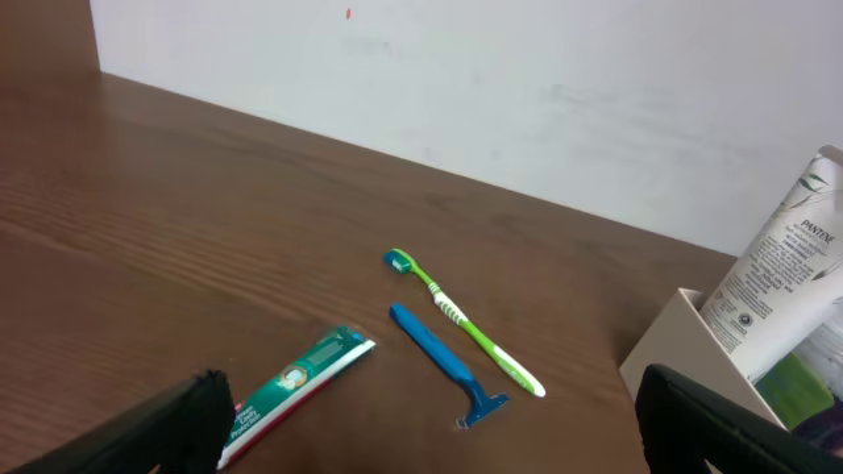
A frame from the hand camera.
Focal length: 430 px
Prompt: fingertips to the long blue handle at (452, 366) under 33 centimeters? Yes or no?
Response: Yes.

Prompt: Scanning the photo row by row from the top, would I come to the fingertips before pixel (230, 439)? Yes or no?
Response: Yes.

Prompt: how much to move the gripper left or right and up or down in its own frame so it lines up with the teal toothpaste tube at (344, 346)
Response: The alignment correction needed for the teal toothpaste tube at (344, 346) in the end effector's frame is 5.5 centimeters left and 12.5 centimeters down.

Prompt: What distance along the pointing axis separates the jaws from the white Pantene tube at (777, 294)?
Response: Measured along the approach axis, the fingertips are short of the white Pantene tube at (777, 294) by 14.0 centimeters.

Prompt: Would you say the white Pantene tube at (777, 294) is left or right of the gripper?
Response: Measured against the claw, the white Pantene tube at (777, 294) lies right.

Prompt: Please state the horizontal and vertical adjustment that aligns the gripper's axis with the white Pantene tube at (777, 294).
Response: The in-plane displacement from the gripper axis to the white Pantene tube at (777, 294) amounts to 20.9 centimeters right and 6.8 centimeters down.

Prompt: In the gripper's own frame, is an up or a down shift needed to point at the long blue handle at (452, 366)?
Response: For pointing at the long blue handle at (452, 366), the required vertical shift in gripper coordinates is down.

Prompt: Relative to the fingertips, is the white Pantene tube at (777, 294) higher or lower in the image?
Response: In the image, the white Pantene tube at (777, 294) appears higher than the fingertips.

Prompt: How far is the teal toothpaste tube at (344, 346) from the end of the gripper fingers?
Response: The distance from the fingertips to the teal toothpaste tube at (344, 346) is 21.1 centimeters.

